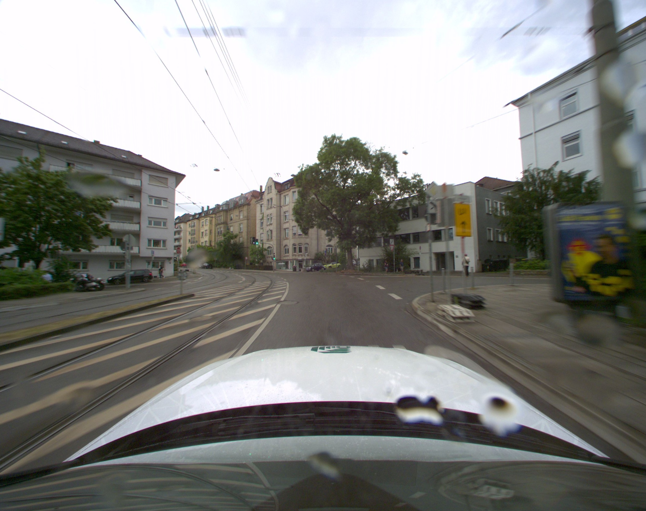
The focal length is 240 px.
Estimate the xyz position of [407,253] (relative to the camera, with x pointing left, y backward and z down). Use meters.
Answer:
(-10.48, -31.83, -0.11)

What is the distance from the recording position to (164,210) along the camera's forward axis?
32774mm

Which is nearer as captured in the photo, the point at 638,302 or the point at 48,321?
the point at 638,302

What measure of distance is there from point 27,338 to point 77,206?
21.2 metres

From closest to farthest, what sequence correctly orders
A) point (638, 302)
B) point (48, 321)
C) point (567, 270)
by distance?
point (567, 270)
point (638, 302)
point (48, 321)

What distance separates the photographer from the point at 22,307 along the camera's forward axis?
9.29 metres

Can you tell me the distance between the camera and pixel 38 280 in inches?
518

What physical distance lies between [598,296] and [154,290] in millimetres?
20641

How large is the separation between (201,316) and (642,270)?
976 centimetres

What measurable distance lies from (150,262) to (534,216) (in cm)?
4339

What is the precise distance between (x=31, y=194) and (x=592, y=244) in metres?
27.2

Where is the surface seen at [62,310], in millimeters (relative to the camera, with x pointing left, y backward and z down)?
(9929, -9064, 2075)

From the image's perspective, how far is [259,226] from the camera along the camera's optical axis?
61335 mm

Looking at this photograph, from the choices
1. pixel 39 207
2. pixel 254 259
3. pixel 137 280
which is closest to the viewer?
pixel 39 207

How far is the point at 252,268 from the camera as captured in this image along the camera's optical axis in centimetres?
5553

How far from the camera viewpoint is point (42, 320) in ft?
23.5

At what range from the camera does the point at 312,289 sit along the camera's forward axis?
504 inches

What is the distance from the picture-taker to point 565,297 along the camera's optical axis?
173 inches

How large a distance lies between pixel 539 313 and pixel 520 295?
3.11 m

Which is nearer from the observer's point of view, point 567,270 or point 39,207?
point 567,270

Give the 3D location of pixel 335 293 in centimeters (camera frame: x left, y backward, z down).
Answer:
(-37, -1070, 172)

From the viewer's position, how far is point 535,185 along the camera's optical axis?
22882mm

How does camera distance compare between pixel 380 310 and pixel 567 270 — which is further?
pixel 380 310
